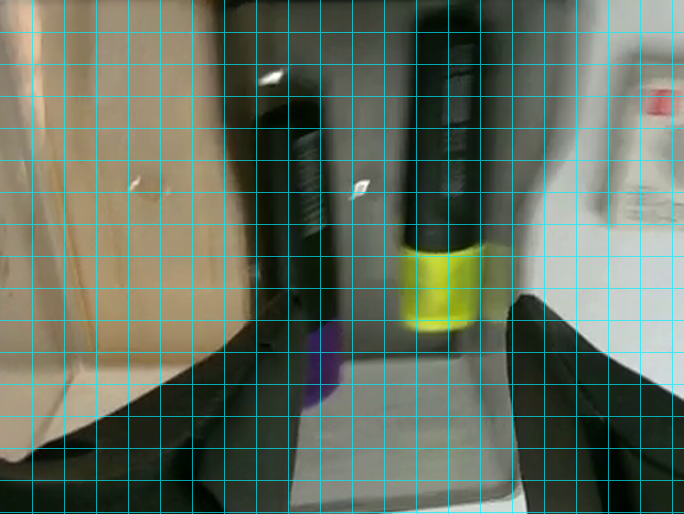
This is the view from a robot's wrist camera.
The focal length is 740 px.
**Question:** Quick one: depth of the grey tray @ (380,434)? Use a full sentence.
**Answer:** The grey tray @ (380,434) lies at roughly 0.257 meters from the camera.

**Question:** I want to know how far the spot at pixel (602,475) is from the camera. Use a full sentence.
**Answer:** The distance from the camera to the spot at pixel (602,475) is 0.077 meters.

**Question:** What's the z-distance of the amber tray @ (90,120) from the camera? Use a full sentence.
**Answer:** Measured from the camera, the amber tray @ (90,120) is 0.237 meters away.

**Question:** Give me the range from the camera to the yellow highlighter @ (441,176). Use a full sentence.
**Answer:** Measured from the camera, the yellow highlighter @ (441,176) is 0.226 meters away.

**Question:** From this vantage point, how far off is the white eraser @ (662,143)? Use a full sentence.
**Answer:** Looking through the camera, the white eraser @ (662,143) is about 0.220 meters away.

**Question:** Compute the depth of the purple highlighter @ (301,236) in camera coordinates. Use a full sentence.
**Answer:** The camera is separated from the purple highlighter @ (301,236) by 0.230 meters.

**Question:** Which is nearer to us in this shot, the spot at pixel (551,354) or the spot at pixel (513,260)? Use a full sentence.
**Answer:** Of the spot at pixel (551,354) and the spot at pixel (513,260), the one in front from the camera's view is the spot at pixel (551,354).

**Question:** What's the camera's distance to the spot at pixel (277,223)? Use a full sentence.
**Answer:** The camera sees the spot at pixel (277,223) at a depth of 0.227 meters.

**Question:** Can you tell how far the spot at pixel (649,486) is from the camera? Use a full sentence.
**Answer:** The estimated depth of the spot at pixel (649,486) from the camera is 0.062 meters.

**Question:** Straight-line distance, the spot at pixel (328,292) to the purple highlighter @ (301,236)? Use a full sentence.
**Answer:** The distance from the spot at pixel (328,292) to the purple highlighter @ (301,236) is 0.024 meters.

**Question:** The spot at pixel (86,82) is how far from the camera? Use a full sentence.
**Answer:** As far as I can tell, the spot at pixel (86,82) is 0.230 meters from the camera.

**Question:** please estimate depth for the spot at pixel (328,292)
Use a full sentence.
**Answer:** The spot at pixel (328,292) sits 0.244 meters from the camera.

